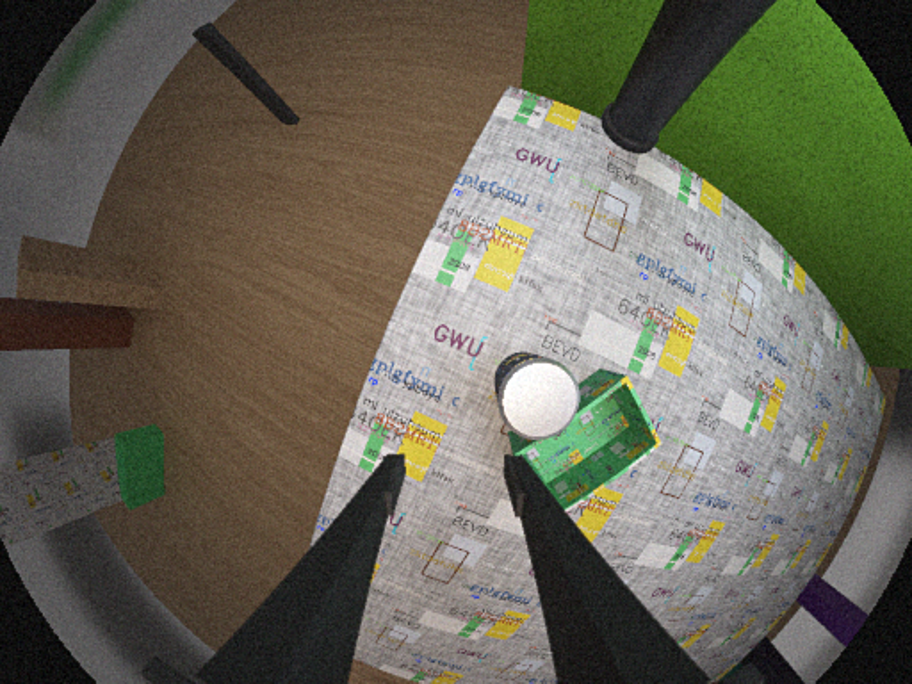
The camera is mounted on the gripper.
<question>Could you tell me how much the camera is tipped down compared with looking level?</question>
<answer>84 deg</answer>
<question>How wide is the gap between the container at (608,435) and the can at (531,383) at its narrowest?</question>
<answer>0.010m</answer>
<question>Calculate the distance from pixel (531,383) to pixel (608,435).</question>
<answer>0.186m</answer>
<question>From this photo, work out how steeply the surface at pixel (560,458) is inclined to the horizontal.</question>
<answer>0 deg</answer>
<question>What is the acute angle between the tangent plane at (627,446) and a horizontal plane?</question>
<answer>90 deg</answer>
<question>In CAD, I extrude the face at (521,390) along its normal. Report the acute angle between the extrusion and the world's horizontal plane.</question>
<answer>90 deg</answer>
